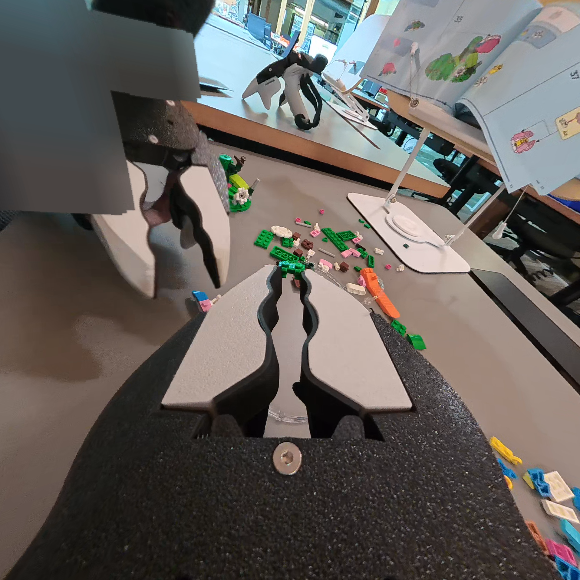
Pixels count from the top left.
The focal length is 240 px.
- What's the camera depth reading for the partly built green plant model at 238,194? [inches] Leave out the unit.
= 11.8
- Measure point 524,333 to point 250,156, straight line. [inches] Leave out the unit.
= 21.0
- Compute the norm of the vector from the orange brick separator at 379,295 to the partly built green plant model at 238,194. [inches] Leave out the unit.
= 8.2
